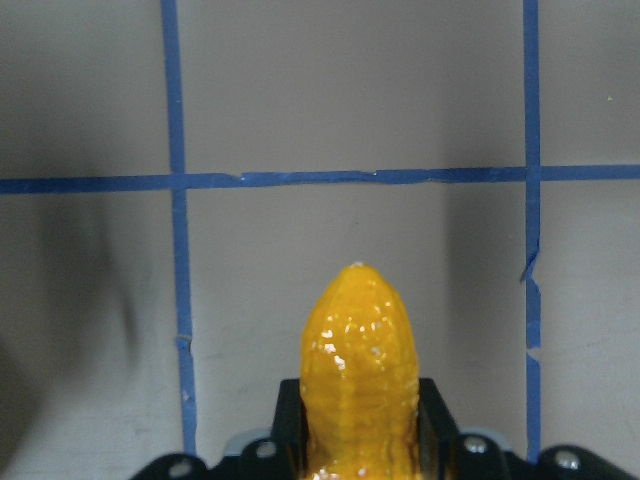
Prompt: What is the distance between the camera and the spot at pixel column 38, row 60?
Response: The spot at pixel column 38, row 60 sits about 29.4 cm away.

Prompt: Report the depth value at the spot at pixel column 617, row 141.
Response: 30.7 cm from the camera.

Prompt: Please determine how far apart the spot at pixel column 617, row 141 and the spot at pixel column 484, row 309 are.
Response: Around 14.3 cm.

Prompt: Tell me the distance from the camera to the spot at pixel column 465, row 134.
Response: I'd say 30.5 cm.

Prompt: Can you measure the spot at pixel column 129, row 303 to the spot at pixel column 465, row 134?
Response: About 24.9 cm.

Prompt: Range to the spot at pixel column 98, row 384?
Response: 30.9 cm, roughly.

